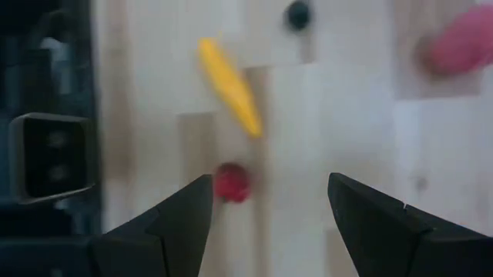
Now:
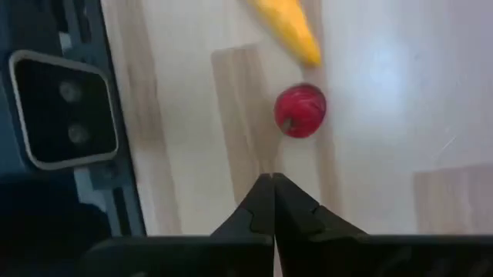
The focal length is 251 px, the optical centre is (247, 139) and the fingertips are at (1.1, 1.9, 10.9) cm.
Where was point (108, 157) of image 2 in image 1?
[82, 190]
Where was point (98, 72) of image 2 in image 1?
[81, 120]
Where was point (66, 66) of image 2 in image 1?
[58, 120]
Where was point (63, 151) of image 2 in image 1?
[50, 187]
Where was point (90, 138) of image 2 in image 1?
[70, 176]
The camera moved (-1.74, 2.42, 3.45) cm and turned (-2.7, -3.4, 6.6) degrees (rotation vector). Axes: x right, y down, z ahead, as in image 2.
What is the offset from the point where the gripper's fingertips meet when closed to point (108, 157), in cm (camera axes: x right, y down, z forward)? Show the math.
Same point in image 1: (82, 190)
Lens distortion: small
Without the rotation = (82, 190) rotated by (2.7, 3.4, -6.6) degrees = (110, 193)
Disparity in y = 193 - 157 = 36 px
Pixels from centre = 193 - 139 = 54 px
Depth = (focal length × move down - pixels from centre × move ahead) / disparity = (251 × 2.42 - 54 × 3.45) / 36 = (607.42 - 186.3) / 36 = 421.12 / 36 = 11.7 cm
Right of the camera = (x - centre x) × depth / focal length = (108 - 247) × 11.7 / 251 = -6.5 cm
Down from the camera = (y - centre y) × depth / focal length = (157 - 139) × 11.7 / 251 = 0.8 cm
Offset = (right, down, depth) - fingertips = (-6.5, 0.8, 11.7) - (1.1, 1.9, 10.9) = (-7.6, -1.1, 0.8) cm
Between the fingers? no
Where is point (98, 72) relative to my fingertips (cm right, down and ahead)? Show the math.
Same point in image 1: (81, 120)
Lens distortion: small
Without the rotation = (81, 120) rotated by (2.7, 3.4, -6.6) degrees = (99, 127)
Disparity in y = 127 - 72 = 55 px
Pixels from centre = 127 - 139 = -12 px
Depth = (focal length × move down - pixels from centre × move ahead) / disparity = (251 × 2.42 - (-12) × 3.45) / 55 = (607.42 - (-41.4)) / 55 = 648.82 / 55 = 11.8 cm
Right of the camera = (x - centre x) × depth / focal length = (98 - 247) × 11.8 / 251 = -7.0 cm
Down from the camera = (y - centre y) × depth / focal length = (72 - 139) × 11.8 / 251 = -3.1 cm
Offset = (right, down, depth) - fingertips = (-7.0, -3.1, 11.8) - (1.1, 1.9, 10.9) = (-8.1, -5.0, 0.9) cm
Between the fingers? no
